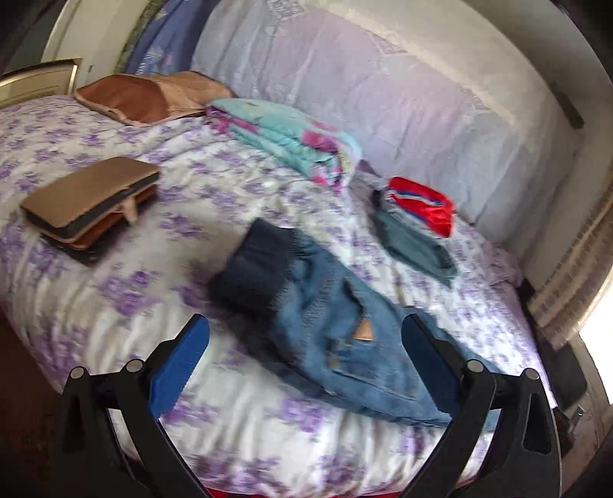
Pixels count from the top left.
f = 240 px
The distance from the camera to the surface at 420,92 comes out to 0.700 m.
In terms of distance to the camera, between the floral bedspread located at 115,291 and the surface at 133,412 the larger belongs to the floral bedspread located at 115,291.
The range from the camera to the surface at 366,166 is 0.915 m.
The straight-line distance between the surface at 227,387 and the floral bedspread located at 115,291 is 0.107 m.
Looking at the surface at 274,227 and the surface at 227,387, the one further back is the surface at 274,227.
